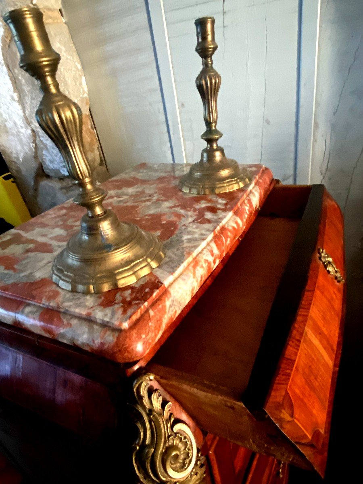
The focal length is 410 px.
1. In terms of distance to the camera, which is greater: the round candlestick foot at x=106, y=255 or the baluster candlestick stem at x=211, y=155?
The baluster candlestick stem
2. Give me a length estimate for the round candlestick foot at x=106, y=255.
12.5cm
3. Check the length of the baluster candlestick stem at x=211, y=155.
27.2cm
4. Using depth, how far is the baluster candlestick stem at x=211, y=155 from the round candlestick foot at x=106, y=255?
27.7cm
